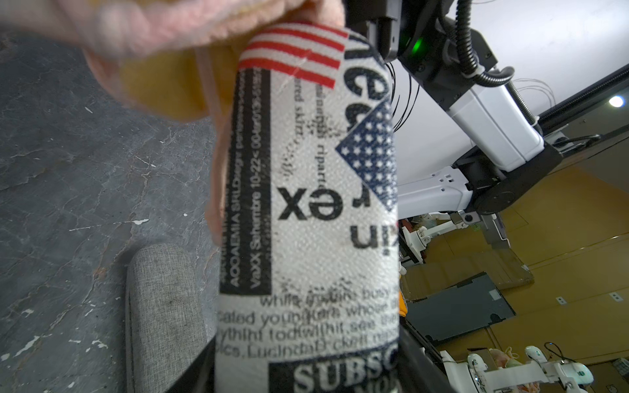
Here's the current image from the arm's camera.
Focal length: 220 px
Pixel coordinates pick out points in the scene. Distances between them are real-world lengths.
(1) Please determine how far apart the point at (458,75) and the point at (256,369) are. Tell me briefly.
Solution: roughly 271 millimeters
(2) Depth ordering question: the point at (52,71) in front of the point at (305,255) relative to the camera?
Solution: No
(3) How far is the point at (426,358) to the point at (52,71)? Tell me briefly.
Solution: Roughly 447 millimeters in a straight line.
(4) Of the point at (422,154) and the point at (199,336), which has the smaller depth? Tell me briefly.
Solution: the point at (199,336)
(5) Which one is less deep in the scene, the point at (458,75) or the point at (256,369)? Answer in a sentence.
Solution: The nearer one is the point at (256,369).
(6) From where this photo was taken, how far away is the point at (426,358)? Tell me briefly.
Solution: Around 75 millimeters.
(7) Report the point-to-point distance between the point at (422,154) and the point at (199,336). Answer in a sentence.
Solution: It's about 692 millimeters.
